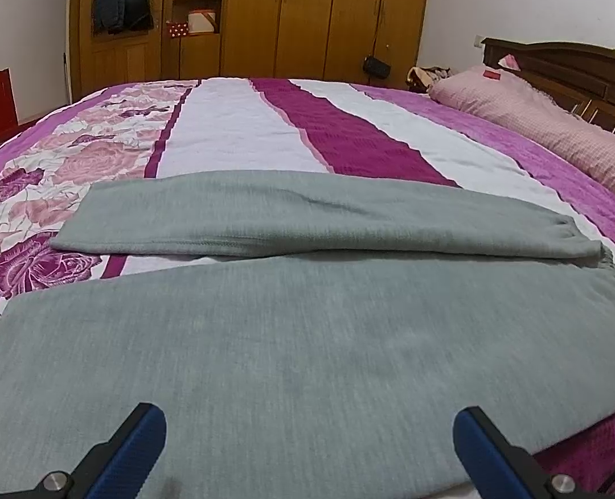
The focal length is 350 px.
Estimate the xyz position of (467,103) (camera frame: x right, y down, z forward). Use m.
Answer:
(0.692, -0.671, 1.340)

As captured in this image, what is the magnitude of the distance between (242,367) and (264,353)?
15 millimetres

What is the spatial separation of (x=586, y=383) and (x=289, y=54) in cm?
286.9

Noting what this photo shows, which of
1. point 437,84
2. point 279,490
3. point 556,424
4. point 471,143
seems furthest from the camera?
point 437,84

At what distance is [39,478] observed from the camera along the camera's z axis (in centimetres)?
9.3

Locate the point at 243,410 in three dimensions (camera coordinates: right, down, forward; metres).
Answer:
(-0.029, 0.072, 0.144)

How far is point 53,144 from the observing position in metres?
0.47

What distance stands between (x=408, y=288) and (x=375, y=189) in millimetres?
153

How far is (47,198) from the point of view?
311 mm

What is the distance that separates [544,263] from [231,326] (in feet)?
0.98

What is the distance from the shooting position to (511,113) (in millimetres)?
1117

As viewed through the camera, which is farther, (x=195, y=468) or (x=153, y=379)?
(x=153, y=379)

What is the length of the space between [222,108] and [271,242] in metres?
0.55

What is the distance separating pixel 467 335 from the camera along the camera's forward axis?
7.84 inches

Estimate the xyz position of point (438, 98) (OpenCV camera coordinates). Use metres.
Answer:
(0.637, -0.773, 1.535)

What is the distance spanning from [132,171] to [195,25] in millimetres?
2675

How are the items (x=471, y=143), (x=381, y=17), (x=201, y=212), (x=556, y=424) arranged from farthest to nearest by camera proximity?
(x=381, y=17) → (x=471, y=143) → (x=201, y=212) → (x=556, y=424)

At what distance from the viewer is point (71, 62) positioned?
239.3 centimetres

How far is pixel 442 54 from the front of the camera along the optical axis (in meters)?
2.37

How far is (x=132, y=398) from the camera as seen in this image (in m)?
0.14

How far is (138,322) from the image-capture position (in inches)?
7.09

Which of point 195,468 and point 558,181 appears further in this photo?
point 558,181

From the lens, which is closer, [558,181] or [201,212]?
[201,212]
